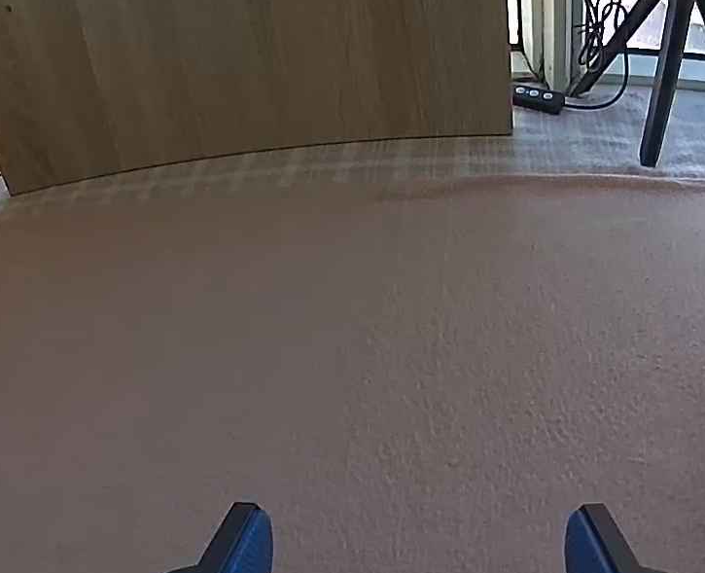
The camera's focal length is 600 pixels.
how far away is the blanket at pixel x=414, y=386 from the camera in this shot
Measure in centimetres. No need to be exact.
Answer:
31 cm
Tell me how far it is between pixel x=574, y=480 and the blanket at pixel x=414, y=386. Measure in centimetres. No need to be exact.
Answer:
10 cm
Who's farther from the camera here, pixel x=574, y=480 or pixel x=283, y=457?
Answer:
Pixel x=283, y=457
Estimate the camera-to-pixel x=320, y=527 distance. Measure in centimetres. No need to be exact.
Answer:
26 cm
